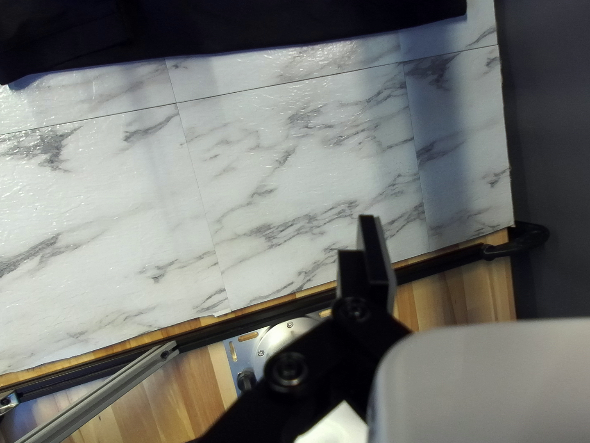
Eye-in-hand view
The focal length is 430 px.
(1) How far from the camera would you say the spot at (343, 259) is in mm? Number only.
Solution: 133
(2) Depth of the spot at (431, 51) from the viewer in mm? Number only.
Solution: 590
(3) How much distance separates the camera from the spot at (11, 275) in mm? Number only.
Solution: 516
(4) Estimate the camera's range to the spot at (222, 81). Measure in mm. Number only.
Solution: 534
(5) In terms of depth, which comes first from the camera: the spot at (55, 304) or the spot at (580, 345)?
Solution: spot at (580, 345)
